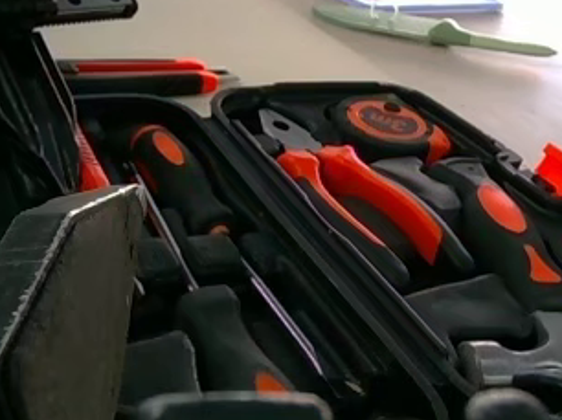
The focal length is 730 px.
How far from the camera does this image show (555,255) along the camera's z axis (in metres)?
0.31

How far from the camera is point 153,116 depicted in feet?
1.19

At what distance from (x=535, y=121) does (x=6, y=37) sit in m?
0.37

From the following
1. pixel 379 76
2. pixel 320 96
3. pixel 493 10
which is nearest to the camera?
pixel 320 96

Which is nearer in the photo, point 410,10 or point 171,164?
point 171,164

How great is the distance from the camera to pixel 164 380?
227 millimetres

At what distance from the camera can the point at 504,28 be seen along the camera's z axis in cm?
72.2

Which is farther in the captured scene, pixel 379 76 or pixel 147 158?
pixel 379 76

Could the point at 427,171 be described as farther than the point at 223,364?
Yes

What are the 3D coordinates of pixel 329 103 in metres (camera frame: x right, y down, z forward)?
(0.028, -0.061, 0.409)

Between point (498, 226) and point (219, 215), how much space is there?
12.1cm

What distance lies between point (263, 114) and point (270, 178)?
70 millimetres

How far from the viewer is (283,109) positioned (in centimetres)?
39.2

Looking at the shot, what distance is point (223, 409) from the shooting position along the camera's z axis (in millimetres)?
54

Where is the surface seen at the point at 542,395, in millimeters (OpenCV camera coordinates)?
(89, 63, 244)

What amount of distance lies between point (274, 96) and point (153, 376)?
20.7 centimetres

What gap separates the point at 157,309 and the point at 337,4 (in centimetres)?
49.0

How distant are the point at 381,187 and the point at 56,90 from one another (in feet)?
0.48

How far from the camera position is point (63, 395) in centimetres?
7.0

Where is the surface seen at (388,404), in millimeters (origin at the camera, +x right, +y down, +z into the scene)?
(34, 62, 232)

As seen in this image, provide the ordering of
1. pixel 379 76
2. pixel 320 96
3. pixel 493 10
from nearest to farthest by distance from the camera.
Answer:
1. pixel 320 96
2. pixel 379 76
3. pixel 493 10

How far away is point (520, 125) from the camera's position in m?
0.51

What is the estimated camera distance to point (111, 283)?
0.09 meters
